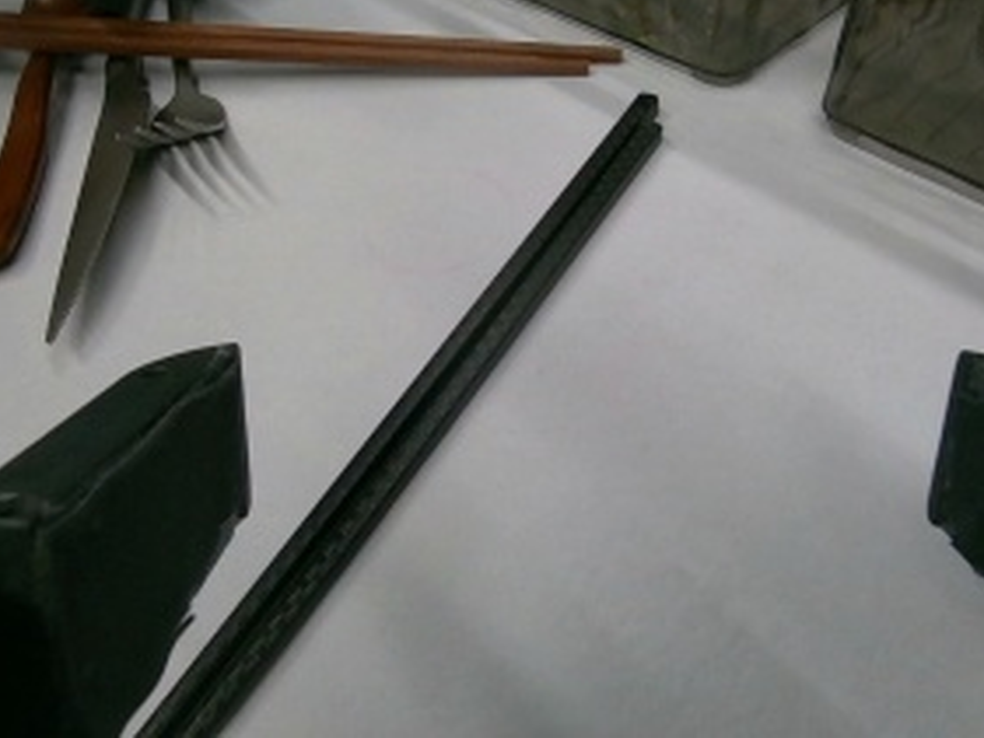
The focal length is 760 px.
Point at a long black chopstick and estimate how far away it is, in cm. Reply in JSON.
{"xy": [250, 641], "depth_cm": 12.9}
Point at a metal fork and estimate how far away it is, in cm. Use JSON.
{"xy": [187, 117], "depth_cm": 23.5}
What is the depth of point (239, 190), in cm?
21.5
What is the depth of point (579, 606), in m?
0.13
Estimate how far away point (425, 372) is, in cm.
16.3
